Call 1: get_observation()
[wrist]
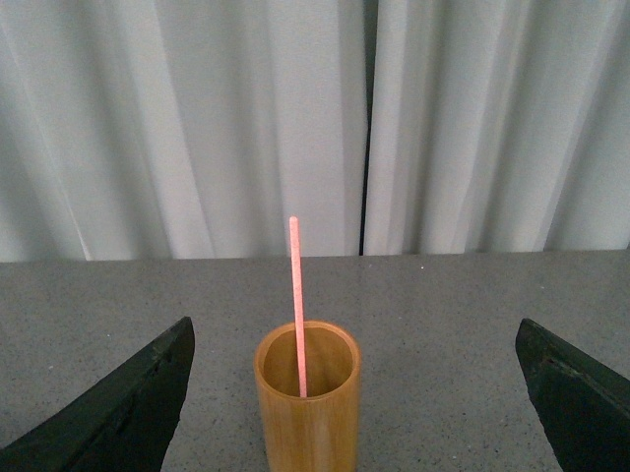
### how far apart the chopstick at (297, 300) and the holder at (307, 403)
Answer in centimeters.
about 8.1 centimeters

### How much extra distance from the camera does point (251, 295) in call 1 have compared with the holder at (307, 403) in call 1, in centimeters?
about 30.6 centimeters

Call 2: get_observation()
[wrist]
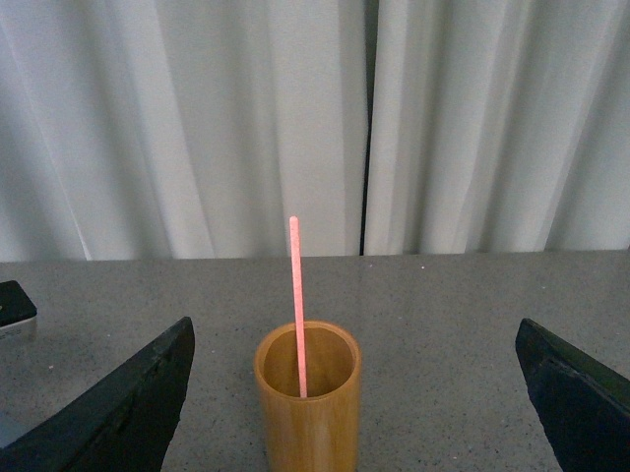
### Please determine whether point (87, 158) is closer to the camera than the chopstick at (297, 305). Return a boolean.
false

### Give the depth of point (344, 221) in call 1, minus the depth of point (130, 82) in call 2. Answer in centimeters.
9.4 centimeters

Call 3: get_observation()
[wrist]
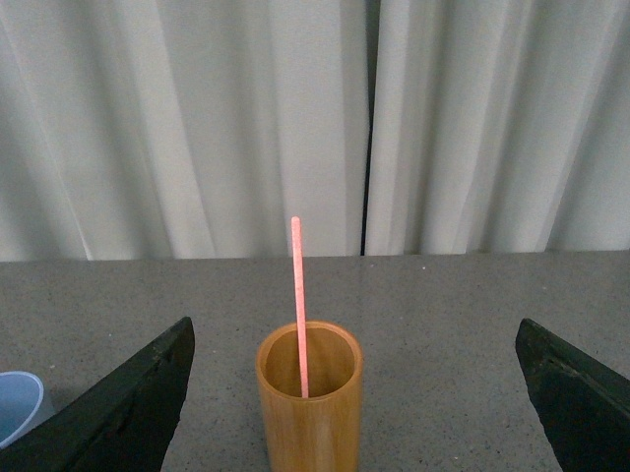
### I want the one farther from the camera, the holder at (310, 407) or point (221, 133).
point (221, 133)

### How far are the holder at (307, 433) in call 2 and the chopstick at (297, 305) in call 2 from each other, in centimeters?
about 9.3 centimeters

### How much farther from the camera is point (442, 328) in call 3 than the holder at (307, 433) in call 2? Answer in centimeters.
22.8 centimeters

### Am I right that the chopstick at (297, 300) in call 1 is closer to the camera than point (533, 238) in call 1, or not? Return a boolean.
true

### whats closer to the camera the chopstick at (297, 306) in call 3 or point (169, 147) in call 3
the chopstick at (297, 306) in call 3

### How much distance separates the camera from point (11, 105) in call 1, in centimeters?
about 54.5 centimeters

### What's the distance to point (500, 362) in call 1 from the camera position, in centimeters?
about 45.1 centimeters

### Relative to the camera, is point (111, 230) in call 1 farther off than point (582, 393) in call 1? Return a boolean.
true

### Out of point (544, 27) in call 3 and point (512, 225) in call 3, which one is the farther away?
point (512, 225) in call 3

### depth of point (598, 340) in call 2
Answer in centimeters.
about 47.9 centimeters

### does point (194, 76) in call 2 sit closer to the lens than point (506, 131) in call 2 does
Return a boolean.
true

